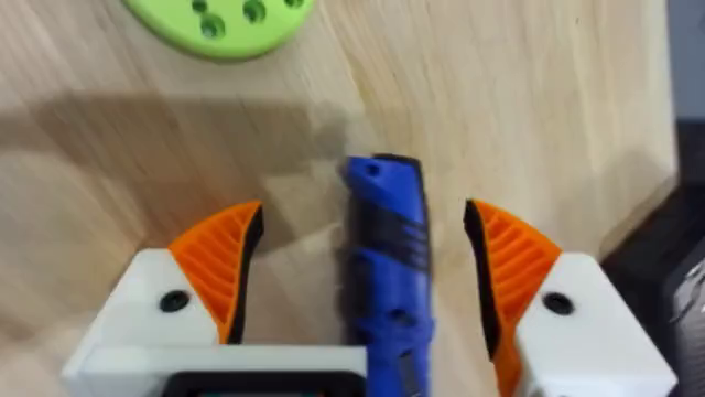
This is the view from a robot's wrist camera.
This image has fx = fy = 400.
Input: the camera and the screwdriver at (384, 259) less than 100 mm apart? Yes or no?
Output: no
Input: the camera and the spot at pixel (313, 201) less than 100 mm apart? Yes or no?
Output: no
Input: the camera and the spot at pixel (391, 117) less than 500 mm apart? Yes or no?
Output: yes
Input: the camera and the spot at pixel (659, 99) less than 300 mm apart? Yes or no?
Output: no
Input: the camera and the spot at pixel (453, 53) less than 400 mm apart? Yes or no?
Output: yes
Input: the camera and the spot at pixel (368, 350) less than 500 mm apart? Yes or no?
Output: yes
